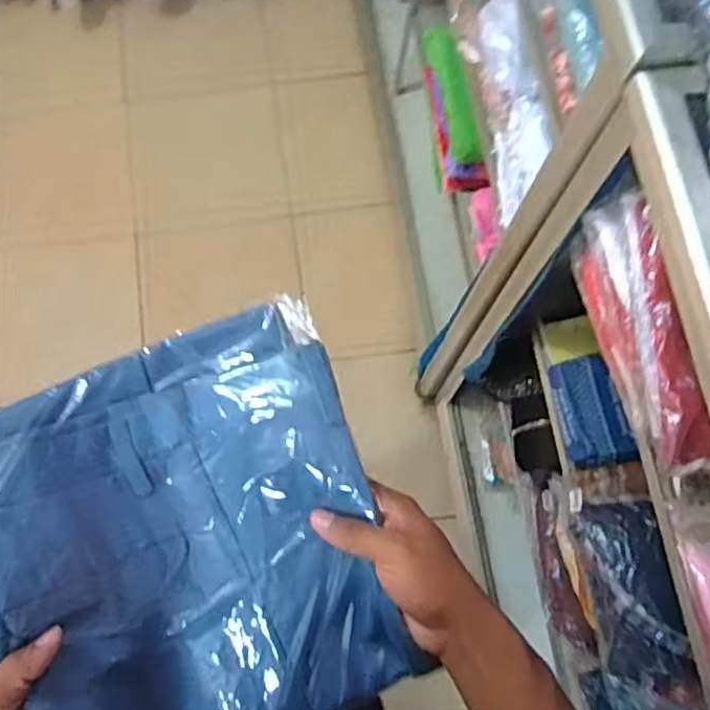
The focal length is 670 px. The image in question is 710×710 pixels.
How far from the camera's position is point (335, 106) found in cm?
182.0

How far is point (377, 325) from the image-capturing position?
1.604 m

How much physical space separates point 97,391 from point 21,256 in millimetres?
1363

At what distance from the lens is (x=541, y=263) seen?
32.24 inches

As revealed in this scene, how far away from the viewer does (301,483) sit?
45.9 centimetres

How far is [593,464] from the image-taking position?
3.005ft

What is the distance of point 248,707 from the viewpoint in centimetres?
45.2

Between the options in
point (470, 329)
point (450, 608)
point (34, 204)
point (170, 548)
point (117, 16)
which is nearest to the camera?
point (450, 608)

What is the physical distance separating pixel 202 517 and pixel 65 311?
1306mm

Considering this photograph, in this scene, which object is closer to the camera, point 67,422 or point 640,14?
point 67,422

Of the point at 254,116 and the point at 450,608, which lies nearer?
the point at 450,608

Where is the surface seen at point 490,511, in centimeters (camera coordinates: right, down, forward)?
(27.2, 32.1, 136.9)

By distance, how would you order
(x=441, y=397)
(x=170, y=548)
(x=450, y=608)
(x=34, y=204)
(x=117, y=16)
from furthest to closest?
(x=117, y=16) → (x=34, y=204) → (x=441, y=397) → (x=170, y=548) → (x=450, y=608)

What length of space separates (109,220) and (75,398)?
133.2cm

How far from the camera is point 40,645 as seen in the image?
14.99 inches

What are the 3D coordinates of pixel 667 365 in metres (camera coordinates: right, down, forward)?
(0.281, 0.012, 0.632)

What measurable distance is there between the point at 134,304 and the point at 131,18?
838mm

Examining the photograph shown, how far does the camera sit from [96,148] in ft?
5.607

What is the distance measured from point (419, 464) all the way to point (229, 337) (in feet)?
3.653

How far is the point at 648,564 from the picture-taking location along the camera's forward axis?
0.796 metres

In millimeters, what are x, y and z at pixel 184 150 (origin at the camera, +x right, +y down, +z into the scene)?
(-448, -531, 1739)

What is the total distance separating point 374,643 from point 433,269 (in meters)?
1.149
